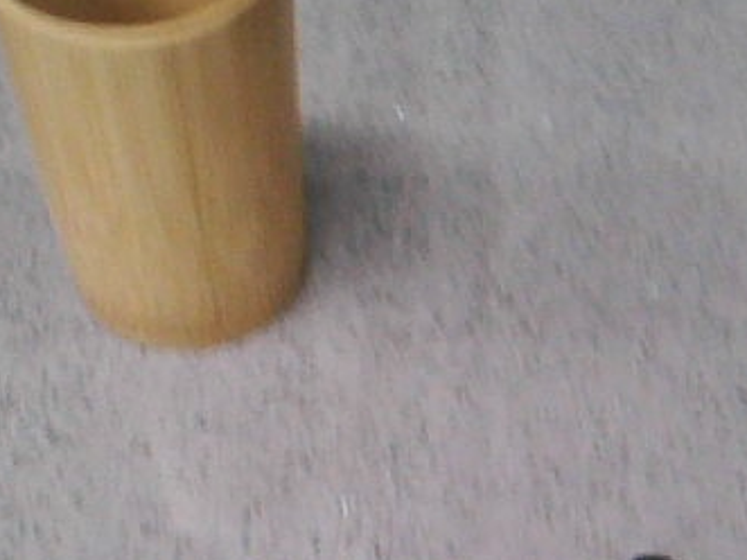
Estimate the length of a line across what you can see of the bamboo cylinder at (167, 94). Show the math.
Real size ≈ 7.3 cm
Opposite edges: (30, 138), (295, 55)
Size in pixels = √((295 - 30)² + (138 - 55)²) = 278 px
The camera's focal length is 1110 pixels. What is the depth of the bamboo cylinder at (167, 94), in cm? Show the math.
Depth = focal length × real size / size in pixels = 1110 × 7.3 / 278 = 29.1 cm
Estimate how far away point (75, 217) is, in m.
0.313
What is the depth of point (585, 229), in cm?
40.2
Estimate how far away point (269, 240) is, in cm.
33.5
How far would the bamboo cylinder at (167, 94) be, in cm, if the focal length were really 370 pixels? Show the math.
Depth = focal length × real size / size in pixels = 370 × 7.3 / 278 = 9.7 cm
